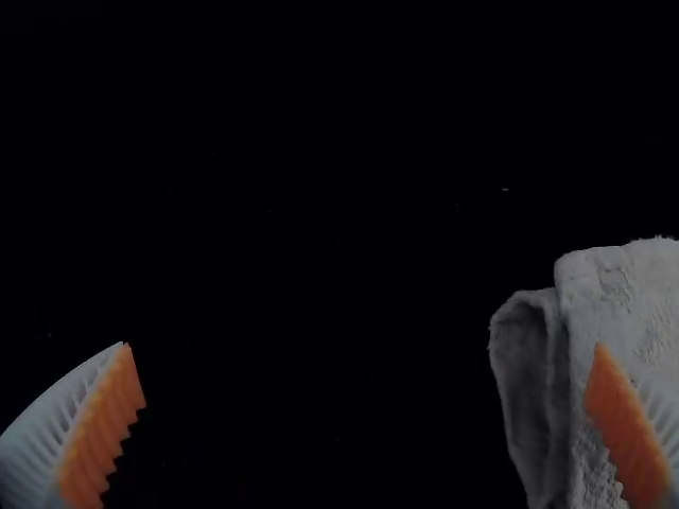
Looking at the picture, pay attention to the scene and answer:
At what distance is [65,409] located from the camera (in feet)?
0.31

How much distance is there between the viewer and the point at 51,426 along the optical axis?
89 mm

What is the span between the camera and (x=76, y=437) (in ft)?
0.29

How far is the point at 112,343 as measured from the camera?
175 mm

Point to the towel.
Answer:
[626, 308]
